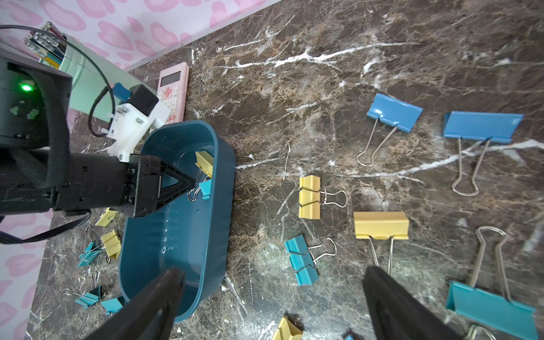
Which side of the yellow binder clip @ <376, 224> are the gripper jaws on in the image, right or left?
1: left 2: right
1
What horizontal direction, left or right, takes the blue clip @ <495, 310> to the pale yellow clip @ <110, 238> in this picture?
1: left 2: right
1
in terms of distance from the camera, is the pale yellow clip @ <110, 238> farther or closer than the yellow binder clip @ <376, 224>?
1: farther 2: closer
1
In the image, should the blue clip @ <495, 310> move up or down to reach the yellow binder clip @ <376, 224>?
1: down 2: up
2
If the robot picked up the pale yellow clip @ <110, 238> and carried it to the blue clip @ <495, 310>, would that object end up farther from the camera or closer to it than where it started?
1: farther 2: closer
2
